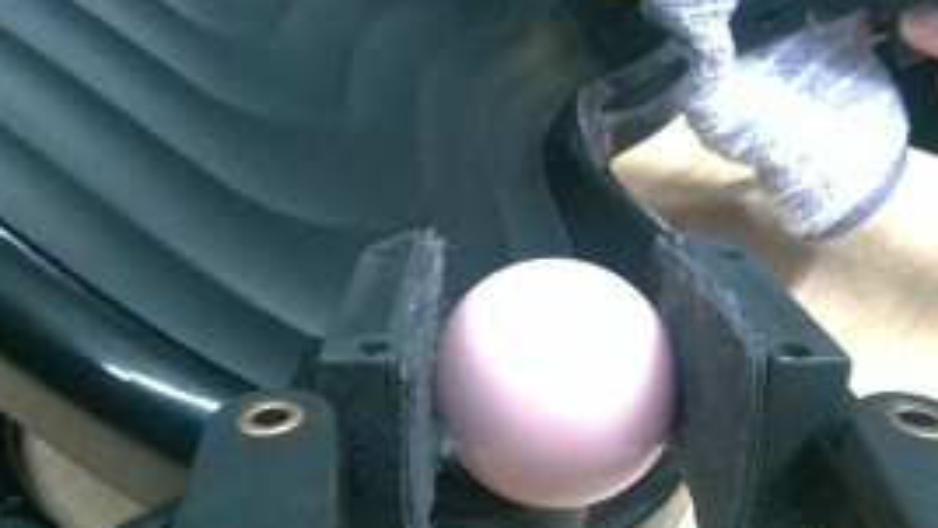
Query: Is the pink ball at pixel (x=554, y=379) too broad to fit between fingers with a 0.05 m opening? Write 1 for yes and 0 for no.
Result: 0
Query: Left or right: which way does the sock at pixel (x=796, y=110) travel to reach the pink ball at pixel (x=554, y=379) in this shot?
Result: Left.
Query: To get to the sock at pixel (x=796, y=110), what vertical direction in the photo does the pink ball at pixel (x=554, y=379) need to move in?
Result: Up.
